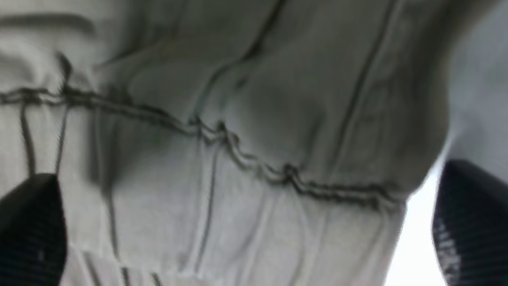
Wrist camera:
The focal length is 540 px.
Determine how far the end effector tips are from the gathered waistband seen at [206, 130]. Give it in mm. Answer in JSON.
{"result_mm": 20}
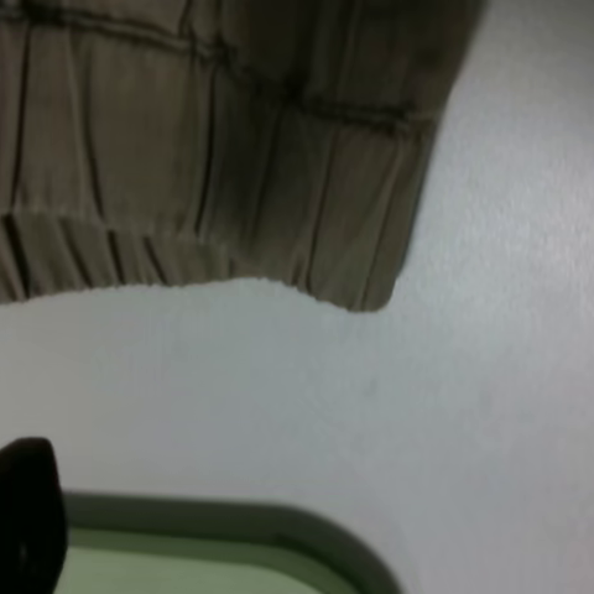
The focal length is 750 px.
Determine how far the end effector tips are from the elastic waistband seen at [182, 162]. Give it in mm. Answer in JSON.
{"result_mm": 74}
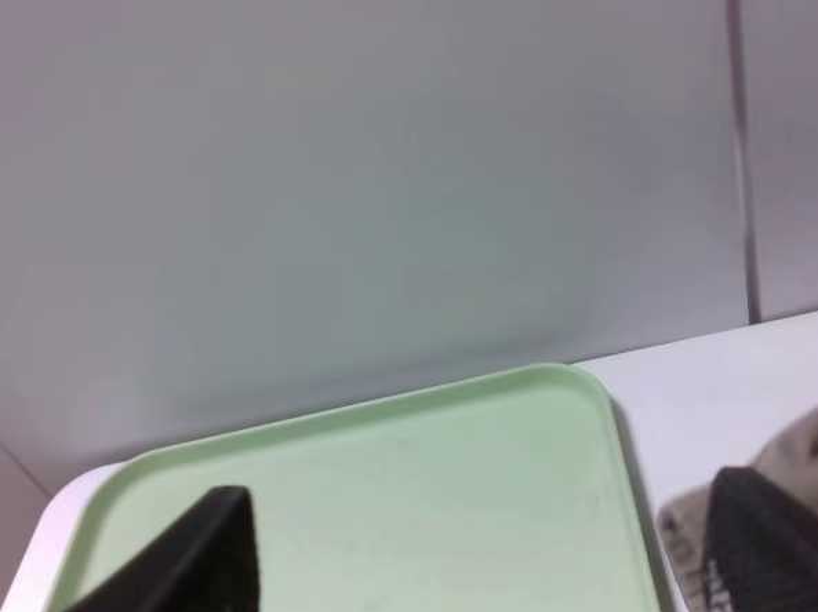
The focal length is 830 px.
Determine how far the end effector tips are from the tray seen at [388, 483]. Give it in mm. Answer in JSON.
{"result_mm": 264}
